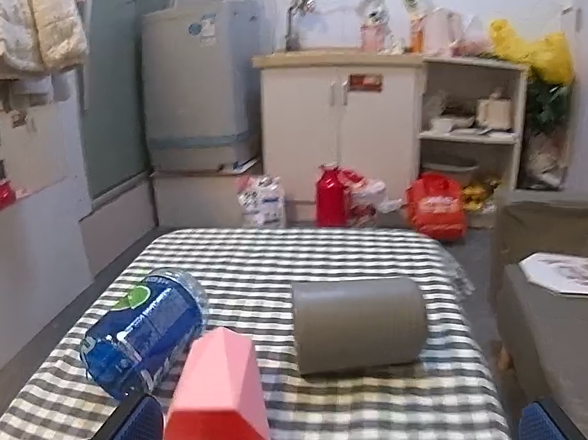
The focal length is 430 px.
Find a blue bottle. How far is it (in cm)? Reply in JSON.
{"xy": [129, 350], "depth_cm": 26.7}
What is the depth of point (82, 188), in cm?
139.8
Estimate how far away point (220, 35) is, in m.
1.57
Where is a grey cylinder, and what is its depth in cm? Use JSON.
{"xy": [349, 325], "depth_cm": 30.3}
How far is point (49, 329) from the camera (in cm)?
119.8
